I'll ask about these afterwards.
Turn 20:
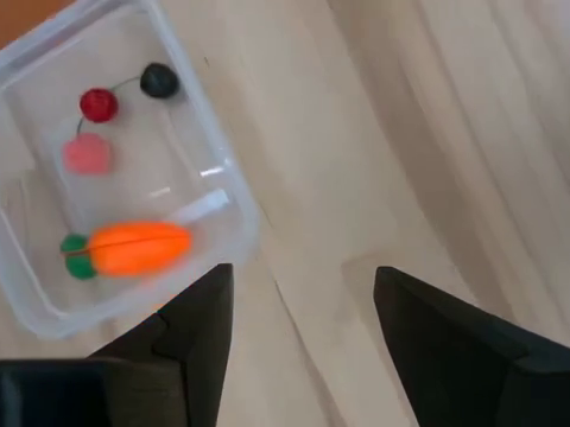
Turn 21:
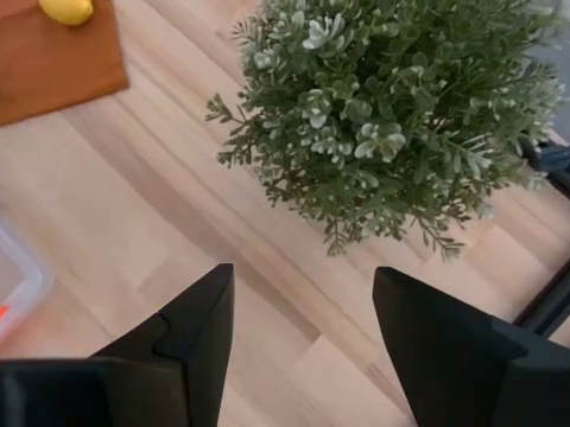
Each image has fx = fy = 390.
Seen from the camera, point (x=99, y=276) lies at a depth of 0.355 metres.
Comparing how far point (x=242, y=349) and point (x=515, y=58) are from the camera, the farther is point (x=242, y=349).
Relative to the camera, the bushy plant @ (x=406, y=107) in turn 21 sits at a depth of 0.179 metres.
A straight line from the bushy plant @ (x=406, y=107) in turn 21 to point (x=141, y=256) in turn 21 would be 0.277 metres long.
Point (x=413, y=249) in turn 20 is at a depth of 0.271 metres.
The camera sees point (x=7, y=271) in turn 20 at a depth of 0.233 metres.
